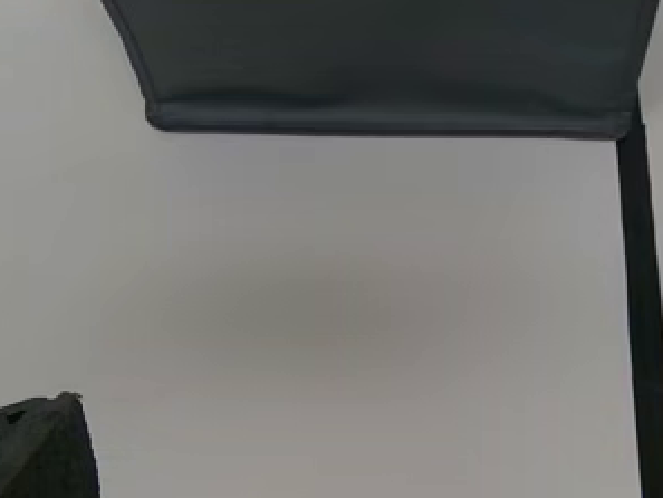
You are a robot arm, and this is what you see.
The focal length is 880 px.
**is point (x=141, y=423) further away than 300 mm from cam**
yes

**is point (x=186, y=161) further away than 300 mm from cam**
yes

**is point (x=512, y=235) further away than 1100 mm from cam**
no

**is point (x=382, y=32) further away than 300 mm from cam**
yes

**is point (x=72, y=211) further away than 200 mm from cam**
yes

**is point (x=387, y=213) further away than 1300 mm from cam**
no

